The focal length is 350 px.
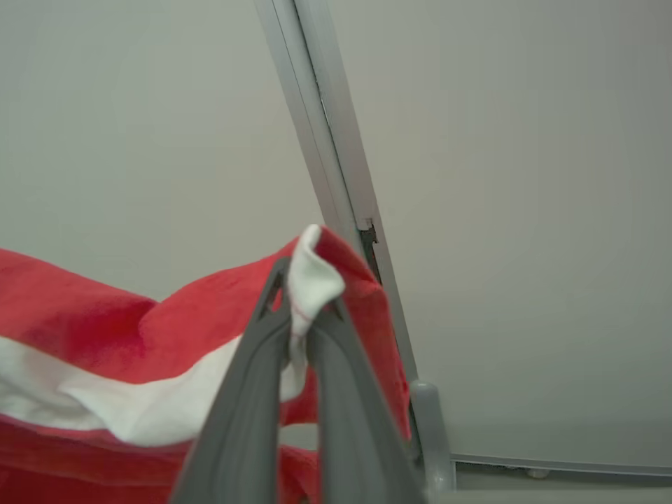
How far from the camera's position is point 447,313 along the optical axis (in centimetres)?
47.5

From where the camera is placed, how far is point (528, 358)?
0.482 meters

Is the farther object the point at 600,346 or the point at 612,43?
the point at 600,346

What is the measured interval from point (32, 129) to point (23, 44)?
0.116 metres

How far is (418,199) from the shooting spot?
1.367 feet

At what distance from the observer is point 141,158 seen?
0.452 meters

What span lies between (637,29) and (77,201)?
2.349ft

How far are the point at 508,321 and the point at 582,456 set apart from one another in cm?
27.0

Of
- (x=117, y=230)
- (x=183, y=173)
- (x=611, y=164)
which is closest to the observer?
(x=611, y=164)

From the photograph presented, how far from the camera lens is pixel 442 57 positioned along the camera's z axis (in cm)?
35.4

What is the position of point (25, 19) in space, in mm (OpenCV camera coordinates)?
(-409, -309, 396)

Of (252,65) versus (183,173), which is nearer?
(252,65)

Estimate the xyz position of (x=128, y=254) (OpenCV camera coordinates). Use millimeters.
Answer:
(-336, 3, 526)

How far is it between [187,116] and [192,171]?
0.070 m

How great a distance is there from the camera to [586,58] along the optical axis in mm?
334

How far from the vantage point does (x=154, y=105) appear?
1.372ft

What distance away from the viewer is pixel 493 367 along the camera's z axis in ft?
1.631
